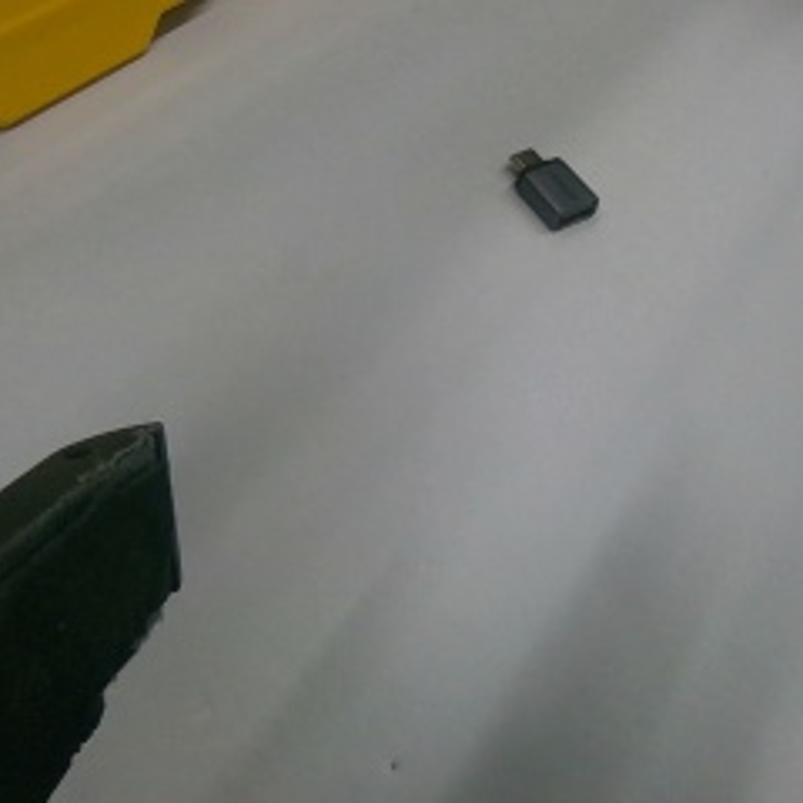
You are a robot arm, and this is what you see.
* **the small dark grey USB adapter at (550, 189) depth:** 19.4 cm
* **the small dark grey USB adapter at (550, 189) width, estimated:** 1.5 cm
